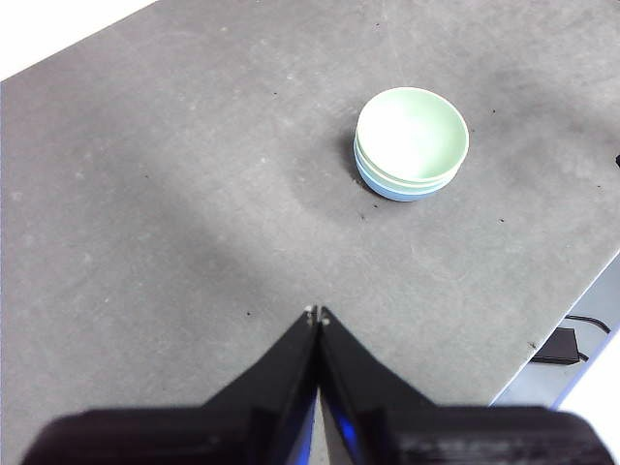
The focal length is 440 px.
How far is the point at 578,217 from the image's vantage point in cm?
59.4

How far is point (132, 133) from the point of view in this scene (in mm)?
632

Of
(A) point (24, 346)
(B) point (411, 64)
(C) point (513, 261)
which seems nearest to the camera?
(A) point (24, 346)

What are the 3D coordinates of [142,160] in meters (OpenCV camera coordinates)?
(-0.242, -0.101, 0.612)

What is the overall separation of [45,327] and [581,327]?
1.382 metres

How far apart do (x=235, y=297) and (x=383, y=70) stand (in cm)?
43.6

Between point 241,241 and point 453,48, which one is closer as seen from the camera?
point 241,241

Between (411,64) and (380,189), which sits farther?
(411,64)

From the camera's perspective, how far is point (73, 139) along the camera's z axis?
62.4 centimetres

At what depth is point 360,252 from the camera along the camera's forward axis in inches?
21.96

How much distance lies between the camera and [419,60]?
28.36 inches

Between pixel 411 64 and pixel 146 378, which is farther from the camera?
pixel 411 64

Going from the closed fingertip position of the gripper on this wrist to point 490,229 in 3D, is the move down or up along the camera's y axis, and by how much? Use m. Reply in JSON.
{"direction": "up", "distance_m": 0.032}

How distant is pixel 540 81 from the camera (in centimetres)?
70.6

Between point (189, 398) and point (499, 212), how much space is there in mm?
450

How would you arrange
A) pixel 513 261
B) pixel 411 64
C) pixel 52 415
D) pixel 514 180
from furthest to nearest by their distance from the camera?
1. pixel 411 64
2. pixel 514 180
3. pixel 513 261
4. pixel 52 415

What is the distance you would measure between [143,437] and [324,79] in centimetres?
69.5

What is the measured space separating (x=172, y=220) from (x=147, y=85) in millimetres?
243

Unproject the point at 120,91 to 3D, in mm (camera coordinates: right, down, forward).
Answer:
(-296, -214, 667)

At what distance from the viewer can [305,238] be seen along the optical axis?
564mm

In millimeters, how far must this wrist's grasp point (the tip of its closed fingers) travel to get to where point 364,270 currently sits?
419

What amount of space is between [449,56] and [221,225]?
468 mm

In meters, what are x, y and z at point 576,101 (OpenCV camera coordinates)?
(0.405, -0.206, 0.690)

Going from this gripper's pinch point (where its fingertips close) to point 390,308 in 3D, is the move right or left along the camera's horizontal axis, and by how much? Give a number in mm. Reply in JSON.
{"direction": "right", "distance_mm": 89}

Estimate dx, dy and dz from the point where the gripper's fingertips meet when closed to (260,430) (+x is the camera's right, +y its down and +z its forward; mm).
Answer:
(-8, 0, -72)

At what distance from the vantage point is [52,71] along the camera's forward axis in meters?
0.680

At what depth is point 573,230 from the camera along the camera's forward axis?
1.920ft
